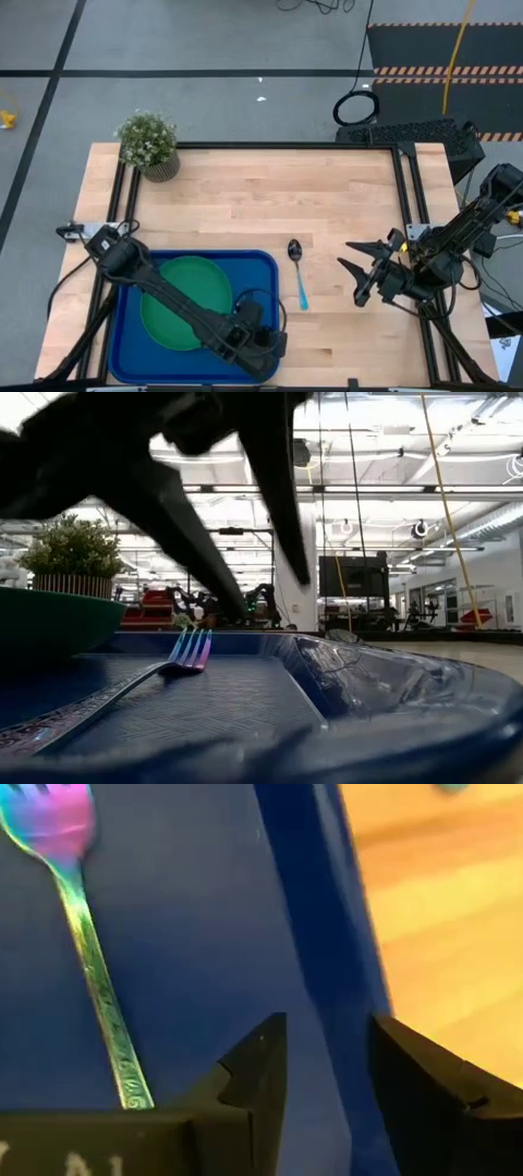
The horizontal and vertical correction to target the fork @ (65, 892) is 0.082 meters left and 0.036 meters up.
